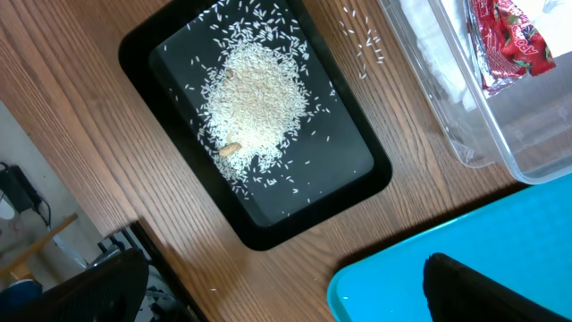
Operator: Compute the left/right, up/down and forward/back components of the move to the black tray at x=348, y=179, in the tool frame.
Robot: Right: 0.073 m, down: 0.099 m, forward: 0.233 m.
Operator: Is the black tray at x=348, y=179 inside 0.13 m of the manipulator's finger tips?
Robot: No.
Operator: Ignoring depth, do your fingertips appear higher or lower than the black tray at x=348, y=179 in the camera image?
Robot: Lower.
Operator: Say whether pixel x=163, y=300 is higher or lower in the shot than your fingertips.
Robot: Lower.
